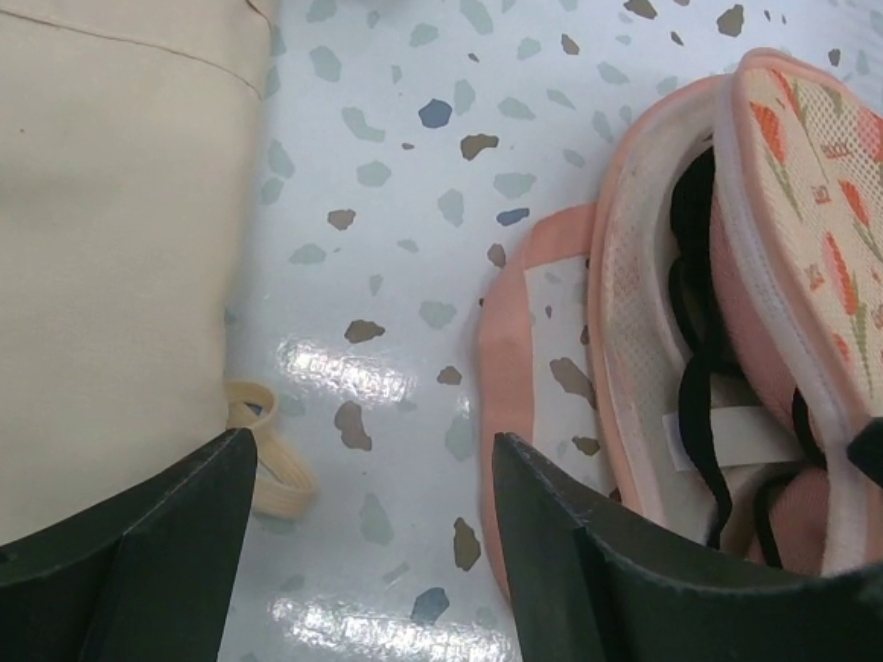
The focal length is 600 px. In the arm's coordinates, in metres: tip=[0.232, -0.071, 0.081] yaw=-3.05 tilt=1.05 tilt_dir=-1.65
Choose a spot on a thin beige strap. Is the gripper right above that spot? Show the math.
Thin beige strap: at (285, 496)
Spot straight below the gripper: (324, 452)
Gap right in the image: about -0.016 m
Gap up in the image: about -0.015 m
Image right, in the arm's axes = (cos(yaw), sin(yaw)) = (cos(-3.05), sin(-3.05)) = (-0.996, -0.091)
Image up, in the arm's axes = (-sin(yaw), cos(yaw)) = (0.091, -0.996)
Move = gap right * image right + gap up * image up = -0.016 * (-0.996, -0.091) + (-0.015) * (0.091, -0.996) = (0.015, 0.016) m
Target = tip + move = (0.232, -0.071) + (0.015, 0.016) = (0.247, -0.055) m
Length of the move = sqrt(0.015^2 + 0.016^2) = 0.022 m
Lined up (within 0.02 m)? 0.022 >= 0.02, so no
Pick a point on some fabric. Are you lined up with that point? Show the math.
Fabric: at (86, 113)
Spot straight below the gripper: (324, 452)
Gap right in the image: about -0.078 m
Gap up in the image: about 0.092 m
Image right, in the arm's axes = (cos(yaw), sin(yaw)) = (cos(-3.05), sin(-3.05)) = (-0.996, -0.091)
Image up, in the arm's axes = (-sin(yaw), cos(yaw)) = (0.091, -0.996)
Move = gap right * image right + gap up * image up = -0.078 * (-0.996, -0.091) + 0.092 * (0.091, -0.996) = (0.086, -0.085) m
Target = tip + move = (0.232, -0.071) + (0.086, -0.085) = (0.318, -0.156) m
Length of the move = sqrt(0.086^2 + (-0.085)^2) = 0.121 m
Lined up (within 0.02 m)? 0.121 >= 0.02, so no
